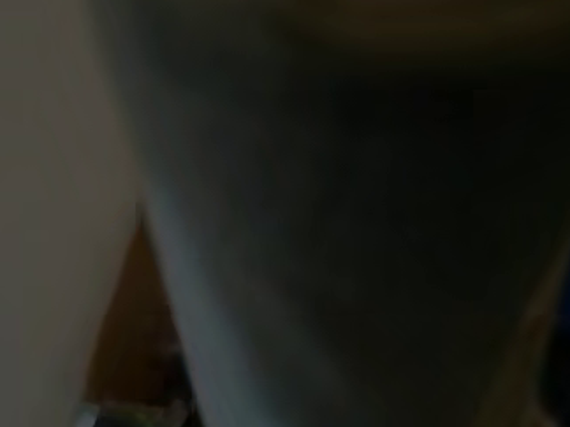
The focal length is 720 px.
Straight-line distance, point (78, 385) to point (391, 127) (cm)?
62.5 cm
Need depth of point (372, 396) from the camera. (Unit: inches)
2.1 in
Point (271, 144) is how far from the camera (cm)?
7.7 cm
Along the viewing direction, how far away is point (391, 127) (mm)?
75 mm
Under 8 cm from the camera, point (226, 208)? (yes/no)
yes
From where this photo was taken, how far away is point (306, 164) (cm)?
6.3 cm
